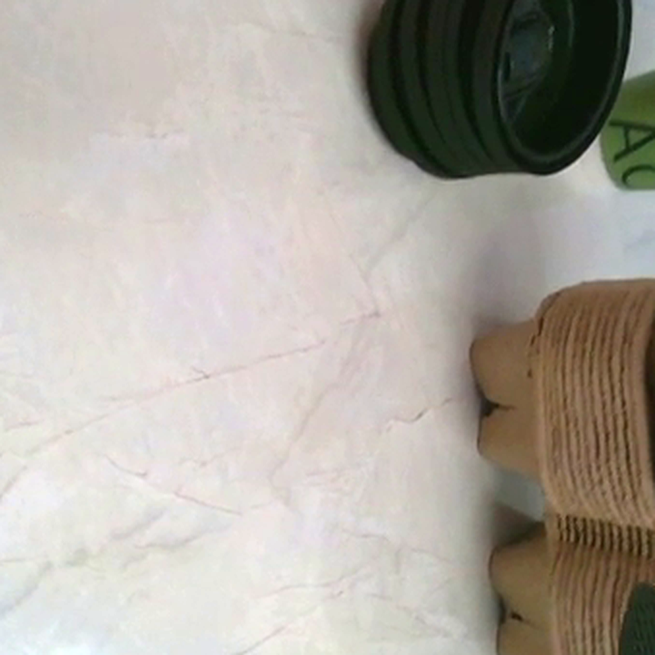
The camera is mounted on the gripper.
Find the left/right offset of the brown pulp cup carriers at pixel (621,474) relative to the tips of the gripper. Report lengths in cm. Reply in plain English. About 14.8 centimeters to the right, I think.
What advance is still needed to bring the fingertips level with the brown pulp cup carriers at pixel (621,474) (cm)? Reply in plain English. The brown pulp cup carriers at pixel (621,474) is 18.0 centimeters ahead.
